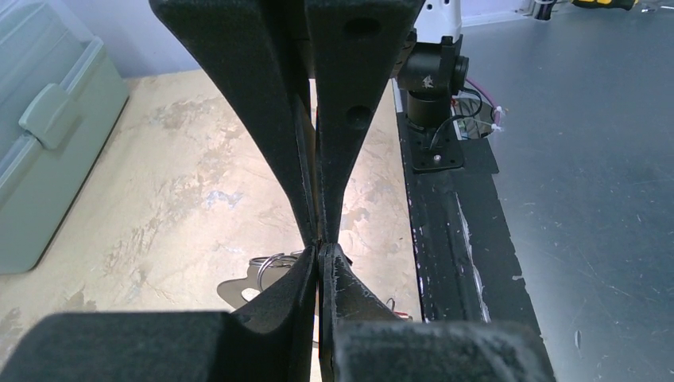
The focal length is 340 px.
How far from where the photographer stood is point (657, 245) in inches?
14.55

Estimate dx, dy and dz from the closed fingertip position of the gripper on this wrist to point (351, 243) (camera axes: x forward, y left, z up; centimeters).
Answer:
(28.3, -2.0, -3.8)

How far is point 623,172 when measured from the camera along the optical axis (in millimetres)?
428

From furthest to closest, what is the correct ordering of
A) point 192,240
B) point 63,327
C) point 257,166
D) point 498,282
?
point 257,166 > point 192,240 > point 498,282 > point 63,327

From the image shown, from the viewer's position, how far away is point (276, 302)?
0.084 m

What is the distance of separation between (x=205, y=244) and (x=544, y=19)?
724 mm

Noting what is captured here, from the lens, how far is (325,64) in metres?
0.078

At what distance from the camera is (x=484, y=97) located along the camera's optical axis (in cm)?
53.9

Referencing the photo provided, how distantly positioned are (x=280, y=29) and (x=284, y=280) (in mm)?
67

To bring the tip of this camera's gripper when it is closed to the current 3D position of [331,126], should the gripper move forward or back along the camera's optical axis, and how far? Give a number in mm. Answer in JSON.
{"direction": "back", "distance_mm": 51}

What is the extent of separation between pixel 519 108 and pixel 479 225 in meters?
0.223

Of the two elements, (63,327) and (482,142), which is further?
(482,142)

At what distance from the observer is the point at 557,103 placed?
1.683ft

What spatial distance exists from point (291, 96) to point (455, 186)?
1.313ft

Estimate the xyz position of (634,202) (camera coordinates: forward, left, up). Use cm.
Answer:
(40.3, -34.9, -1.0)

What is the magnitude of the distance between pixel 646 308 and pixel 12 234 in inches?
29.27

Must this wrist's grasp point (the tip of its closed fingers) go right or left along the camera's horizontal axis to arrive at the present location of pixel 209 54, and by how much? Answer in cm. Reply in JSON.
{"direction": "left", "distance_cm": 2.1}

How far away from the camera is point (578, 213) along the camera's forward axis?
40.5 cm

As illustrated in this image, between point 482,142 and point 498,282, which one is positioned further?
point 482,142

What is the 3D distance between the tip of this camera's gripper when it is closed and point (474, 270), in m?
0.289

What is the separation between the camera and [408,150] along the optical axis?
1.654 ft

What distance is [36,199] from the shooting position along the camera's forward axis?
47.4 centimetres

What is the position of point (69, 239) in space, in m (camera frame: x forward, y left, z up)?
(0.497, 0.402, -0.067)

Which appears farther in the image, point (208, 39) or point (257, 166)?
point (257, 166)

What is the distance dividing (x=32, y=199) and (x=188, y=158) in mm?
210

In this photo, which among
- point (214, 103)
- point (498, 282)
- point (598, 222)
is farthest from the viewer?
point (214, 103)

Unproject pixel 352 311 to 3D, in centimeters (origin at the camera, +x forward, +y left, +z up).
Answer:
(7.9, -0.2, -2.7)
